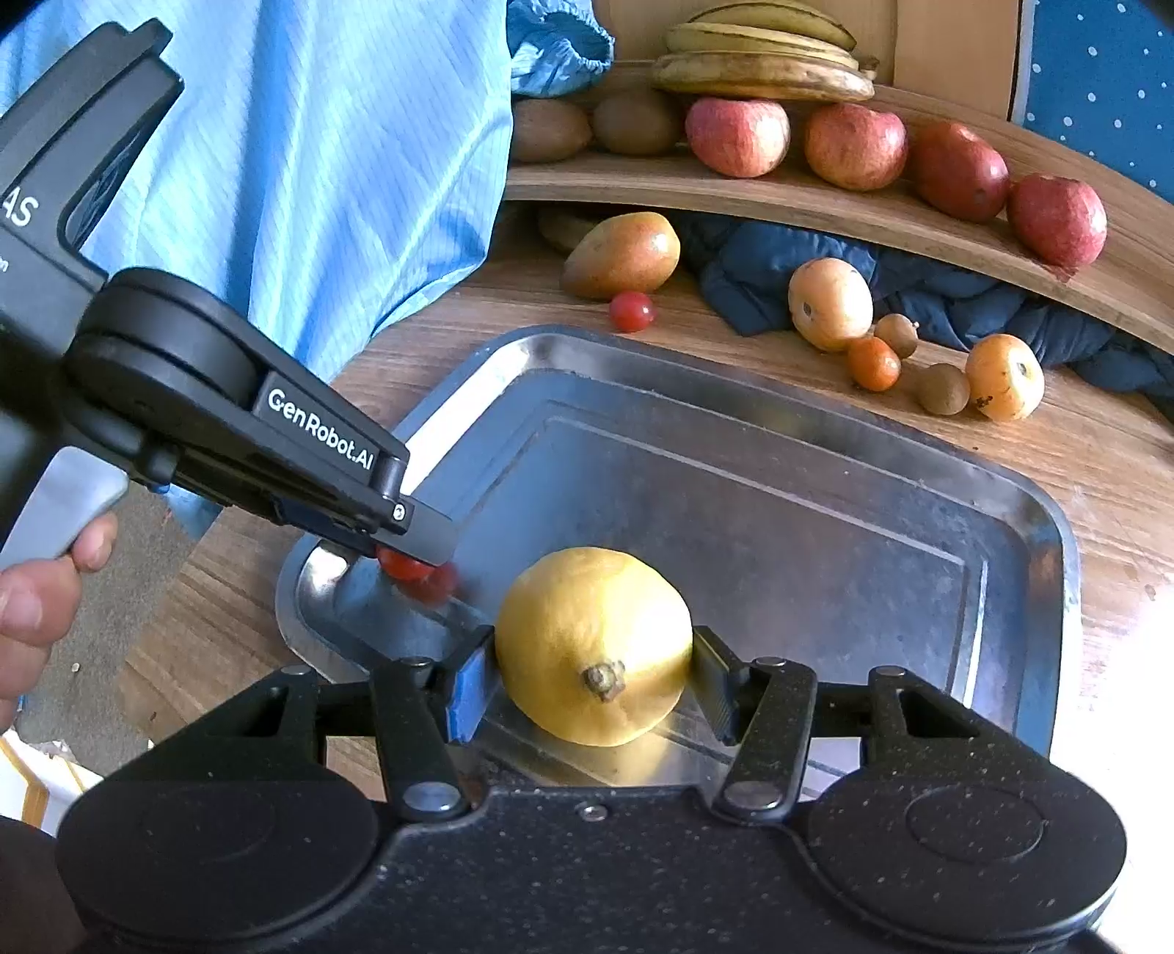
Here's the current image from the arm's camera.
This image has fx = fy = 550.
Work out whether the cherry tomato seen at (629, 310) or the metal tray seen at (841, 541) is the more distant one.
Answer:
That would be the cherry tomato.
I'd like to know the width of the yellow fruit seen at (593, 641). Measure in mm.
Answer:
About 46 mm across.
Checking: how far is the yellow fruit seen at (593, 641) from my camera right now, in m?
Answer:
About 0.12 m from the camera.
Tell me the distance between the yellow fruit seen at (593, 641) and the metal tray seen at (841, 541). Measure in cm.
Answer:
About 13 cm.
